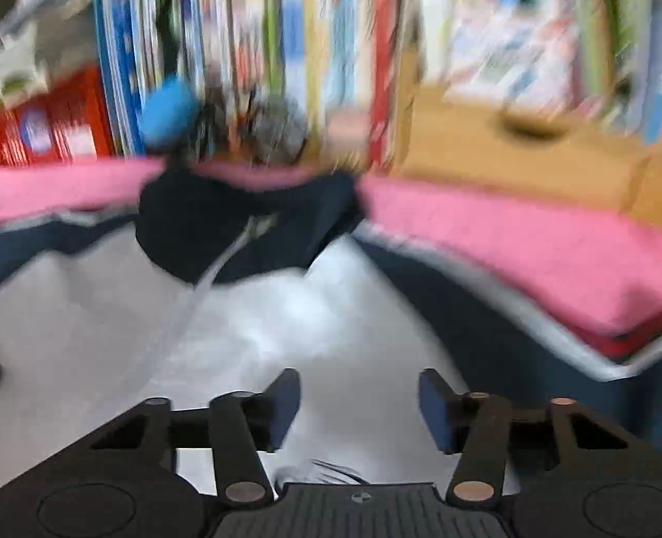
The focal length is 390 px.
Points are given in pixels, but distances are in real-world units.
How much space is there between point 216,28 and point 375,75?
18.4 centimetres

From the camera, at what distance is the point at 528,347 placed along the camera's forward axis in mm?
183

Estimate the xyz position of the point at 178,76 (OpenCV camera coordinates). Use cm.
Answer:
(-17.2, -21.4, 37.2)

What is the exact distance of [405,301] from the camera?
0.679 ft

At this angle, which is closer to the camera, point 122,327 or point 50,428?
point 50,428

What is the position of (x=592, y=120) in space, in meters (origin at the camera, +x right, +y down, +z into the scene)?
(0.252, -0.151, 0.301)

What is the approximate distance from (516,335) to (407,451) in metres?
0.089

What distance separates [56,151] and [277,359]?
51.2cm

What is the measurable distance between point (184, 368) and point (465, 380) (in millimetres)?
138

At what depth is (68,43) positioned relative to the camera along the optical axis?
32.3cm

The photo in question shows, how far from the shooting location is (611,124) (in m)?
0.303

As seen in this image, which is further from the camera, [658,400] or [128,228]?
[128,228]

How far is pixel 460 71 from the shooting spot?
29.9 centimetres

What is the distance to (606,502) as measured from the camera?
4.1 cm

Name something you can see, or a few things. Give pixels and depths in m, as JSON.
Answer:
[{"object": "jacket", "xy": [302, 311], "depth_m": 0.208}]

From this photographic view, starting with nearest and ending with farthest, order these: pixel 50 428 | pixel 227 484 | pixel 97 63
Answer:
pixel 227 484, pixel 50 428, pixel 97 63

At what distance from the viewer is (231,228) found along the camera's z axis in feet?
0.922

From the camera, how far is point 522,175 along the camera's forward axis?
328 millimetres
